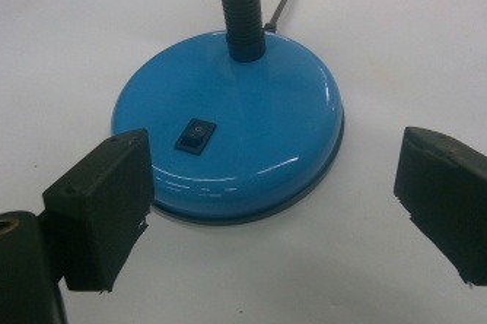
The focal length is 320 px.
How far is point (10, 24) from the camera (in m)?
0.30
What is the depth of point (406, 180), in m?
0.09
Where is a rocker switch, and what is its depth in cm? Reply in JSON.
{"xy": [196, 135], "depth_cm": 16.8}
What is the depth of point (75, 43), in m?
0.27
